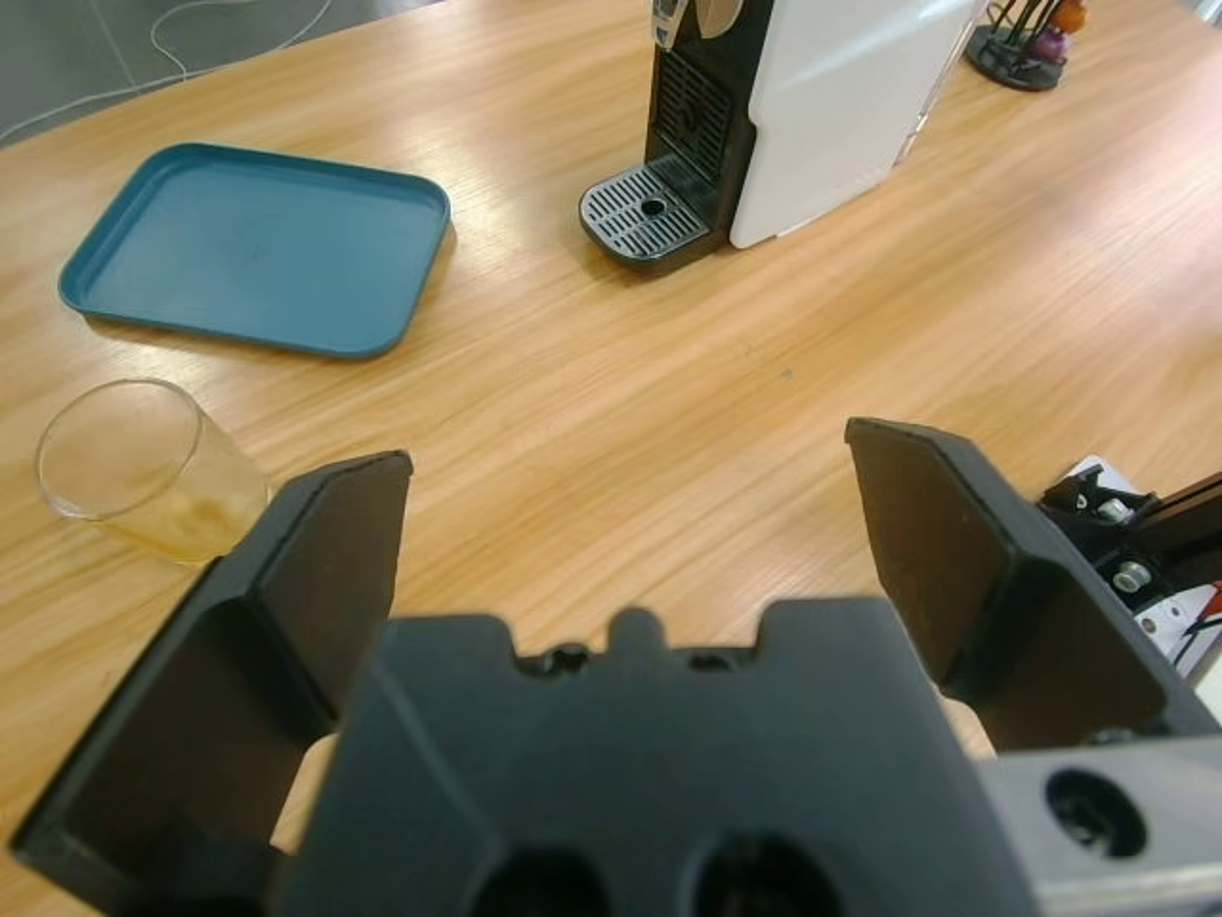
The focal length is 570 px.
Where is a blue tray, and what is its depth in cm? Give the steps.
Location: (277, 249)
Opposite edges: (100, 221), (426, 273)
Apparent size = sqrt((426 - 100)^2 + (273 - 221)^2) = 330 px
Real size ≈ 24.0 cm
Distance from the camera = focal length * real size / apparent size = 570 * 24.0 / 330 = 41.5 cm
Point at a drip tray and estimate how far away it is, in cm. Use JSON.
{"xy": [634, 214], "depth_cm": 41.8}
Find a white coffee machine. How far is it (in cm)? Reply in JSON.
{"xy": [787, 106], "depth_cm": 34.1}
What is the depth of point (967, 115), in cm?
54.1
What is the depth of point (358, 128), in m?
0.468
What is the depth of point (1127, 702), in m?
0.062
